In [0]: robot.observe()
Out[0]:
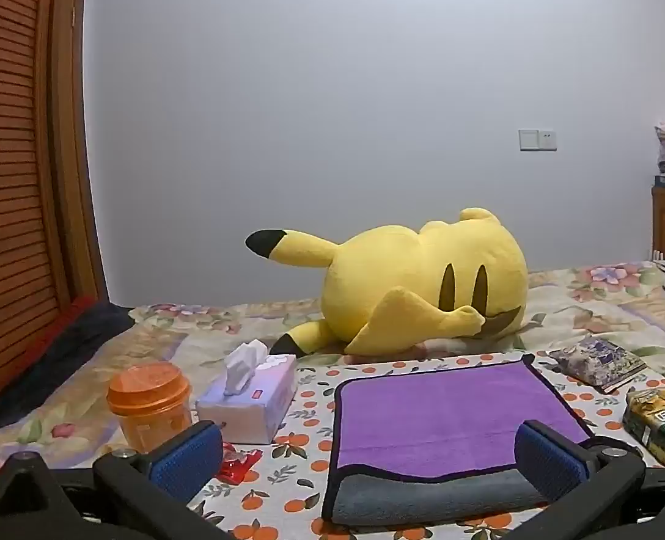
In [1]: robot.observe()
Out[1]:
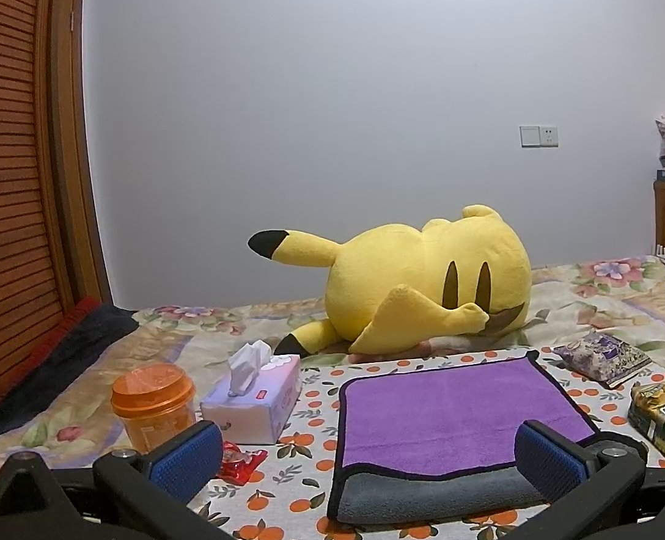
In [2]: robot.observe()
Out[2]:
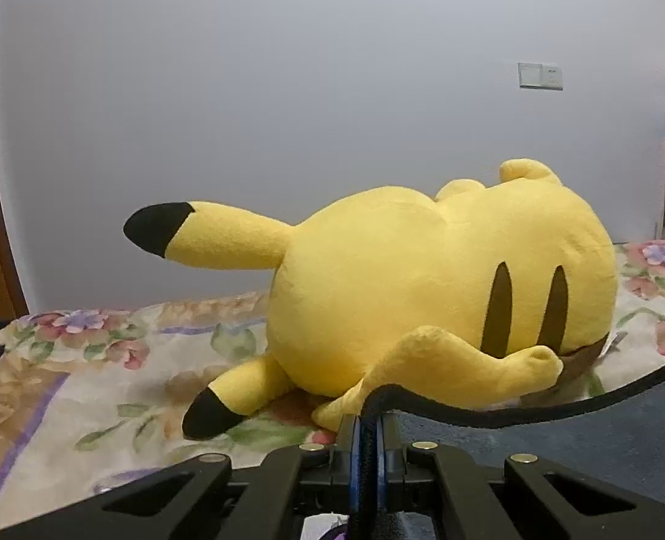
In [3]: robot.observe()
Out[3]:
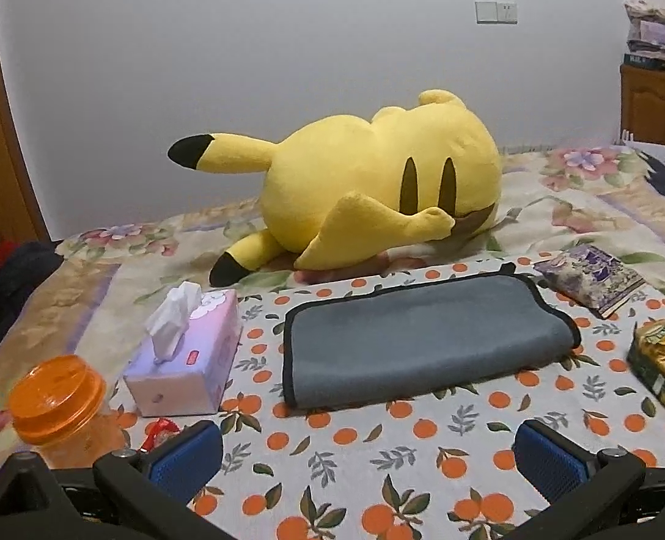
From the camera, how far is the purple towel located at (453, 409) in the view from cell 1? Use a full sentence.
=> Judging by eye, the purple towel located at (453, 409) in the view from cell 1 is 52.9 centimeters from the camera.
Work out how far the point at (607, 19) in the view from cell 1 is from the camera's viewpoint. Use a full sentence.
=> Seen from the camera, the point at (607, 19) in the view from cell 1 lies at a depth of 157.7 centimeters.
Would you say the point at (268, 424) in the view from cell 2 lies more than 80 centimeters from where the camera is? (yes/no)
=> No
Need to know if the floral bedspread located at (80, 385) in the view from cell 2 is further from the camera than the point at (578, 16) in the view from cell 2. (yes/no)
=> No
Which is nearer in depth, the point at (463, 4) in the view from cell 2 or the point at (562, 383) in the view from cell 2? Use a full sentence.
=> Between the point at (463, 4) in the view from cell 2 and the point at (562, 383) in the view from cell 2, the one that comes first in depth is the point at (562, 383) in the view from cell 2.
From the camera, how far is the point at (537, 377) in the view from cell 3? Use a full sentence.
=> Measured from the camera, the point at (537, 377) in the view from cell 3 is 40.0 centimeters away.
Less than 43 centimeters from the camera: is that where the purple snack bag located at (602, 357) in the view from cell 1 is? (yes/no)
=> No
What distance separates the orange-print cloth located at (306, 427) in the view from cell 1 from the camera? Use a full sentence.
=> The orange-print cloth located at (306, 427) in the view from cell 1 has a depth from the camera of 53.7 centimeters.
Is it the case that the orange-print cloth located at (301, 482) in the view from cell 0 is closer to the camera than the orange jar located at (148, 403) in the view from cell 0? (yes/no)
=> No
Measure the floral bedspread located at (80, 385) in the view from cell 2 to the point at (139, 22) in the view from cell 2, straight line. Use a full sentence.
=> Measured point to point, the floral bedspread located at (80, 385) in the view from cell 2 and the point at (139, 22) in the view from cell 2 are 126.2 centimeters apart.
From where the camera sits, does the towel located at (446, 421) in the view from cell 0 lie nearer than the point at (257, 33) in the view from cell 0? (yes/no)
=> Yes
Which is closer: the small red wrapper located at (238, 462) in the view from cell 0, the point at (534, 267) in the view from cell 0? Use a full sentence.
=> When the small red wrapper located at (238, 462) in the view from cell 0 and the point at (534, 267) in the view from cell 0 are compared by distance to the camera, the closer is the small red wrapper located at (238, 462) in the view from cell 0.
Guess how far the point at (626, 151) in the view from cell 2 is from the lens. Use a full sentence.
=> The estimated depth of the point at (626, 151) in the view from cell 2 from the camera is 142.3 centimeters.
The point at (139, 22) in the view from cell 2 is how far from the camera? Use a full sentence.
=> The distance from the camera to the point at (139, 22) in the view from cell 2 is 125.7 centimeters.
